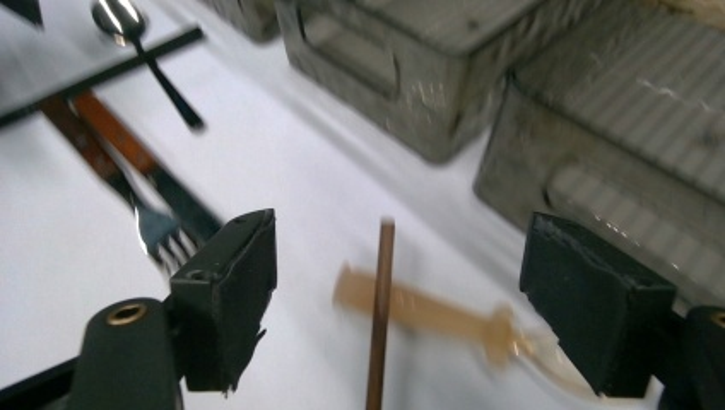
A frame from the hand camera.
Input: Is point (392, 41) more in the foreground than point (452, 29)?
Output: yes
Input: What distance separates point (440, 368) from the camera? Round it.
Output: about 16 cm
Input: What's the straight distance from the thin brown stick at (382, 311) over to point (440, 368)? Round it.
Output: about 4 cm
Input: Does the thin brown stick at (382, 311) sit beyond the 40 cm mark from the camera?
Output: no
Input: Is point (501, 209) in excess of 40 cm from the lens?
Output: no
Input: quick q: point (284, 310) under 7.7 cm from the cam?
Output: no
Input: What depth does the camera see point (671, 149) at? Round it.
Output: about 21 cm
